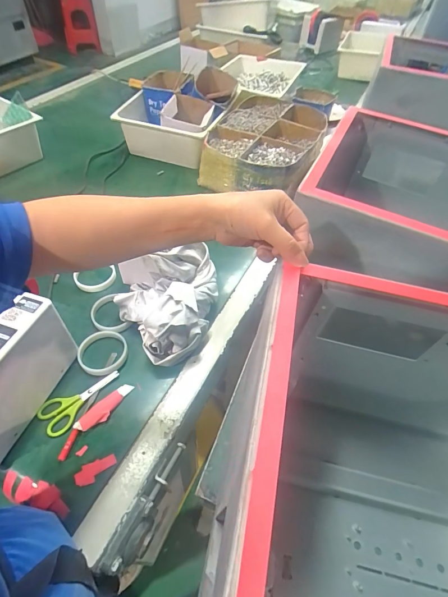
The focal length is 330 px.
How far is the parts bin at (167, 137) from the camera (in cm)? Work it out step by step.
Edge pixels: (110, 115), (204, 140)
Actual span ≈ 29.3 cm
Span in the image = √((204 - 110)² + (140 - 115)²) = 97 px
Depth = focal length · actual span / span in the image = 330 · 29.3 / 97 = 99.7 cm
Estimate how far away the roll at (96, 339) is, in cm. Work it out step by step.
Edge pixels: (77, 353), (127, 353)
Actual span ≈ 9.0 cm
Span in the image = 127 - 77 = 50 px
Depth = focal length · actual span / span in the image = 330 · 9.0 / 50 = 59.4 cm
